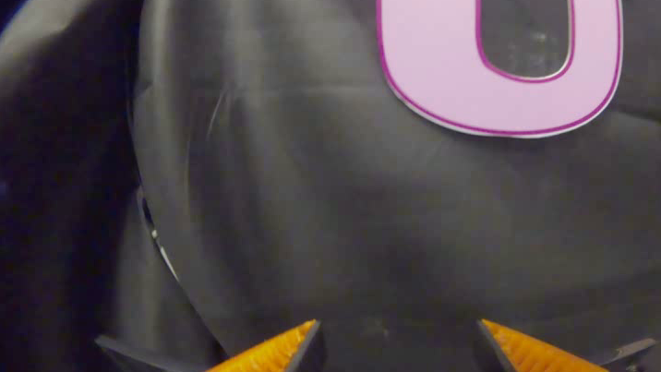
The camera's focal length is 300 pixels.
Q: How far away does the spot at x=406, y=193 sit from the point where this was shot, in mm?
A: 299 millimeters or so.
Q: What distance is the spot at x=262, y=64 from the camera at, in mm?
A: It's 283 millimeters away.
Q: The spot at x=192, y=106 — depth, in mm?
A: Roughly 290 millimeters.
